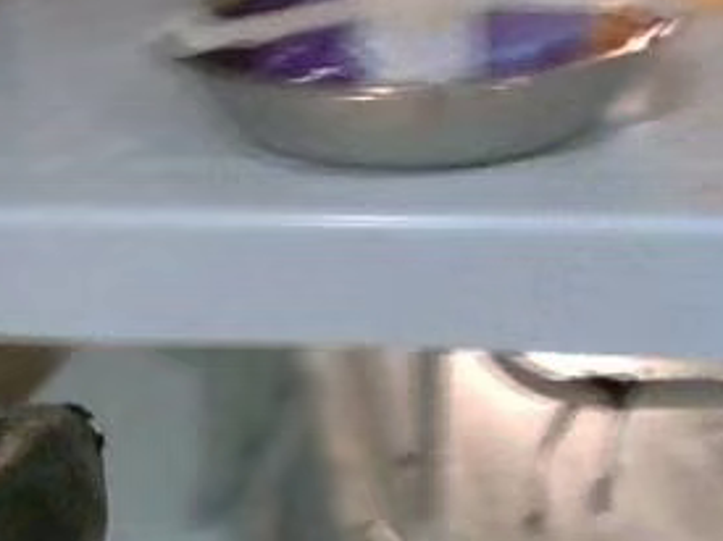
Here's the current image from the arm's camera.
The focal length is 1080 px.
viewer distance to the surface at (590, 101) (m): 0.31
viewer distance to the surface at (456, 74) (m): 0.32
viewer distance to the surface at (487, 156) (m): 0.31
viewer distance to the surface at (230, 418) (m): 0.91
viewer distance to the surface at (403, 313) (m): 0.29
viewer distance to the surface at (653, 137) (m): 0.33
